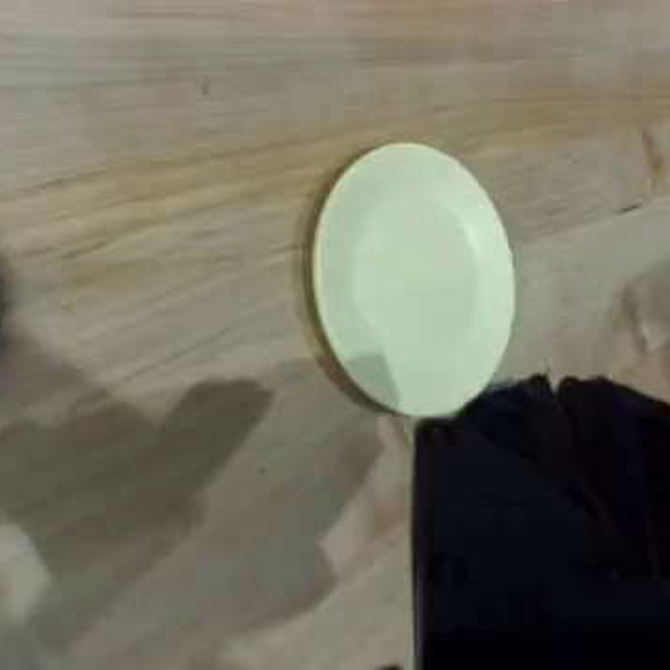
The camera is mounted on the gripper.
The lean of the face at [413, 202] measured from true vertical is 87 deg.
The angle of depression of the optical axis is 53 deg.
